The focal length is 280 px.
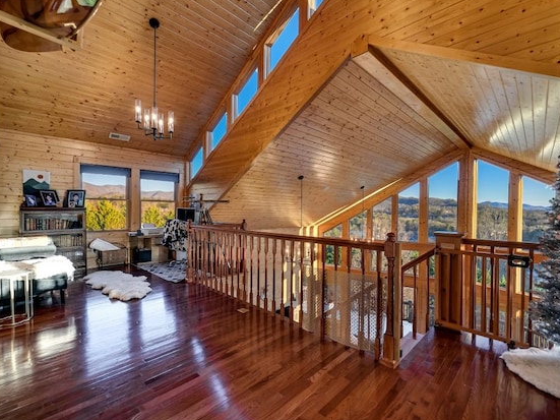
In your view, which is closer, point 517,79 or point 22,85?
point 517,79

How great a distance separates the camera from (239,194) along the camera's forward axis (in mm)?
5992

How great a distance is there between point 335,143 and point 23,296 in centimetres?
480

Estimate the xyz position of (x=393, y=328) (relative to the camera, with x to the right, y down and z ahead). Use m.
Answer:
(0.90, 0.94, 2.21)

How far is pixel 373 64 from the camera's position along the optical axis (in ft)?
11.0

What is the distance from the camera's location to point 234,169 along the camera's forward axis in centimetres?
549

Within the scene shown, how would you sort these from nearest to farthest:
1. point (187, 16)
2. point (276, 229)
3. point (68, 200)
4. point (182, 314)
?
point (182, 314), point (187, 16), point (68, 200), point (276, 229)

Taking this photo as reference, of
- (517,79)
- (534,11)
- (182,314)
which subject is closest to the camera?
(534,11)

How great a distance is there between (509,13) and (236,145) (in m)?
4.14

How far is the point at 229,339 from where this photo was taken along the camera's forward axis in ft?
8.50

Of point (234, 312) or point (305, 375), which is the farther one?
point (234, 312)

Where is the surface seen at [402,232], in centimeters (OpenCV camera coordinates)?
(338, 61, 770)

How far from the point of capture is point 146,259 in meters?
6.14

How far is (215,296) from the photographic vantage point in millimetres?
3804

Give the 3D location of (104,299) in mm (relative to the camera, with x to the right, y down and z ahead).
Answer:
(-2293, 1170, 3772)

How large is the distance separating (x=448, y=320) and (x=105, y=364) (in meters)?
3.09

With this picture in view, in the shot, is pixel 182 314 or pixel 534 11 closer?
pixel 534 11

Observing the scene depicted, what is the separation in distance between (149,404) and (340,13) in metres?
4.31

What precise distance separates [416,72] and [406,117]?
4.45ft

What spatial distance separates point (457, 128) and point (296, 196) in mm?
3581

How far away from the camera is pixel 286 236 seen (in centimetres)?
296

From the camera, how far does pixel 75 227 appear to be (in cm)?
513

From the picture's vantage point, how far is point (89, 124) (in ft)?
17.3
